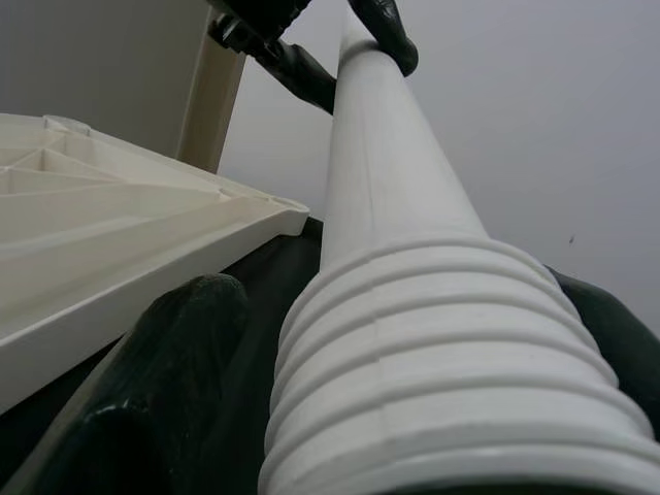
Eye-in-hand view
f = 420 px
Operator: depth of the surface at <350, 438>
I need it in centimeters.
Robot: 5.4 centimeters.
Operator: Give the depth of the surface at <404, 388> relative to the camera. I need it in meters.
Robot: 0.057 meters.
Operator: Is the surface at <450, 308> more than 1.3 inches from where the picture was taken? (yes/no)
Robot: Yes.
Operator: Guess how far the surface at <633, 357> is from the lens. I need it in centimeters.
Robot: 6.9 centimeters.
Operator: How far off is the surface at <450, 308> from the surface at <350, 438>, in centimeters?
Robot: 2.5 centimeters.
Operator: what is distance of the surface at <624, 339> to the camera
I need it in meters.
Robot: 0.070 meters.
